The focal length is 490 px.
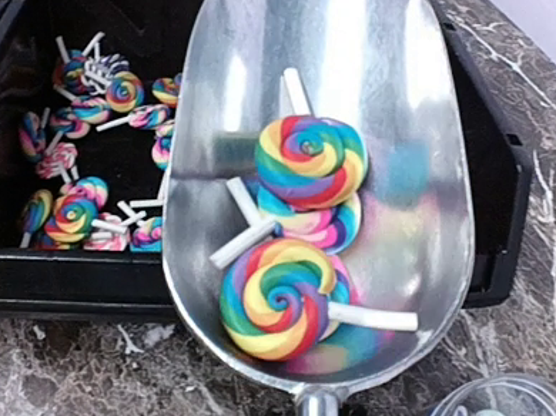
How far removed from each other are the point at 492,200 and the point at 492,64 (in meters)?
0.307

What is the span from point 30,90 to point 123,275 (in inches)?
4.69

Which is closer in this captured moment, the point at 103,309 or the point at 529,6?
the point at 103,309

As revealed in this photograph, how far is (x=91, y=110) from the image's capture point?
258 millimetres

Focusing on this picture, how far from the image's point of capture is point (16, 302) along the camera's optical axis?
0.569 ft

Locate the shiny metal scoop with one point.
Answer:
[327,50]

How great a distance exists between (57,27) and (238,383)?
8.66 inches

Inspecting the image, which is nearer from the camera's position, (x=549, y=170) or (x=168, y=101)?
(x=168, y=101)

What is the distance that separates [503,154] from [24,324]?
0.243m

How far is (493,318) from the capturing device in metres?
0.278

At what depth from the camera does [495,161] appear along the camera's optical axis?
0.209 metres

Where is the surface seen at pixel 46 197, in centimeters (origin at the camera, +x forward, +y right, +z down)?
(21.6, -11.1, -0.4)

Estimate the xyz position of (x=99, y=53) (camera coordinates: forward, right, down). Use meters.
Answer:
(0.268, -0.108, -0.090)

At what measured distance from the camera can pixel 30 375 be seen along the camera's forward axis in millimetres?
205

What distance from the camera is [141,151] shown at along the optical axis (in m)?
0.258

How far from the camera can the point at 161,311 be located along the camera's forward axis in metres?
0.189

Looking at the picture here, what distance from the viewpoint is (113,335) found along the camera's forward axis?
22.7 cm
